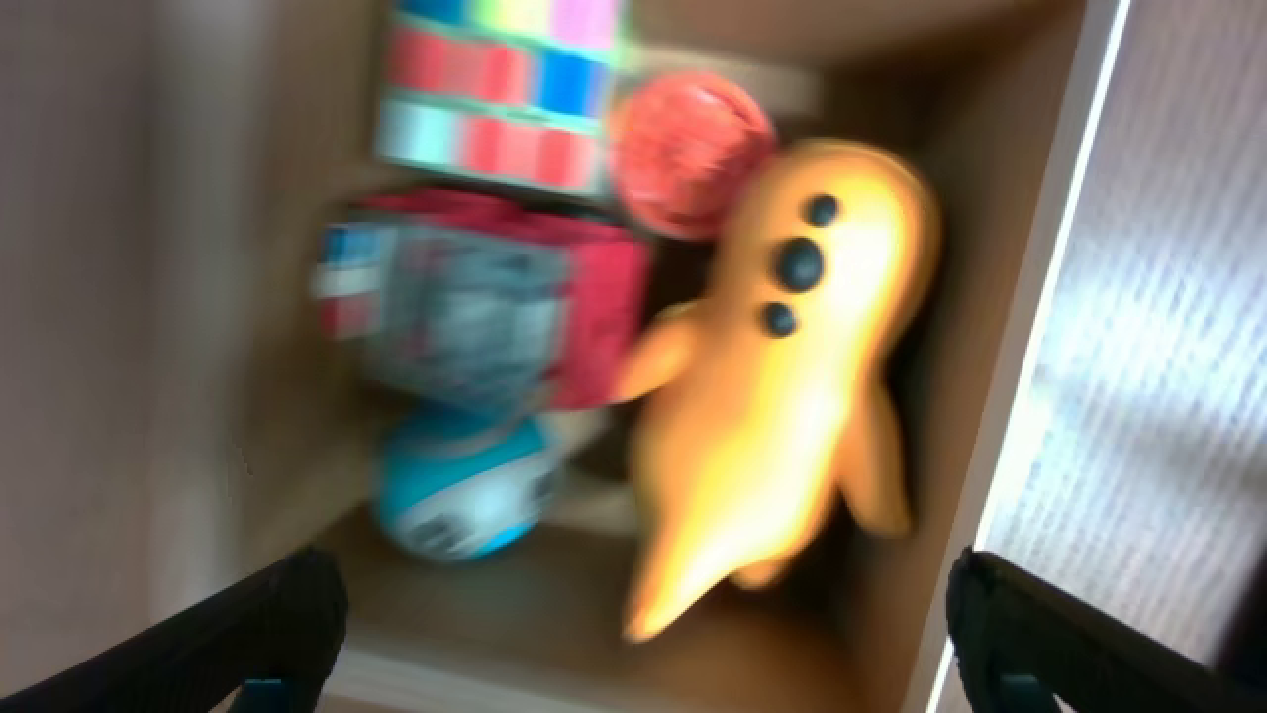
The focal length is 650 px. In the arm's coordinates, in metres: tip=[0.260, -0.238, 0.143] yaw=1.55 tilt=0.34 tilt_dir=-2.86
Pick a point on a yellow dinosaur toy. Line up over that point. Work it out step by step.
Yellow dinosaur toy: pixel (767, 426)
Going straight down, the gripper lands at: (669, 431)
Error right in the image ≈ 0.027 m
Error up in the image ≈ 0.005 m
Image right, in the arm's axes = (cos(yaw), sin(yaw)) = (cos(1.55), sin(1.55)) = (0.021, 1.000)
Image up, in the arm's axes = (-sin(yaw), cos(yaw)) = (-1.000, 0.021)
Move = error right * image right + error up * image up = 0.027 * (0.021, 1.000) + 0.005 * (-1.000, 0.021) = (-0.004, 0.027) m
Goal = tip + move = (0.260, -0.238) + (-0.004, 0.027) = (0.256, -0.211) m
Length of the move = sqrt((-0.004)^2 + 0.027^2) = 0.027 m
Lined up before moving (within 0.02 m)? 0.027 >= 0.02, so no
